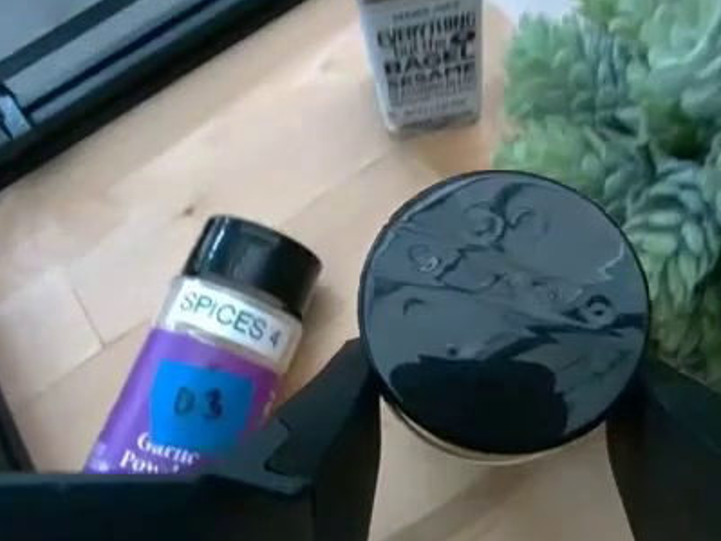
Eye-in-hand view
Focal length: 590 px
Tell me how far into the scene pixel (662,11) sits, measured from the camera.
Looks like 4.0 in.
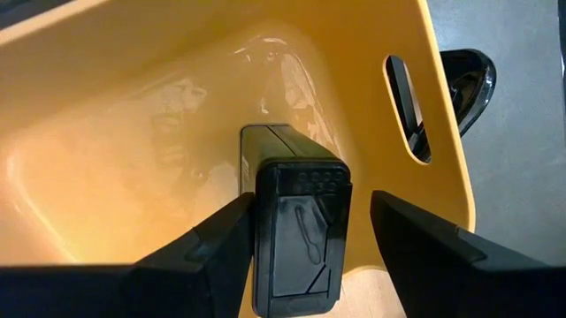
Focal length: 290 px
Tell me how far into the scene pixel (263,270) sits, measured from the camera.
Looks like 3.7 in.
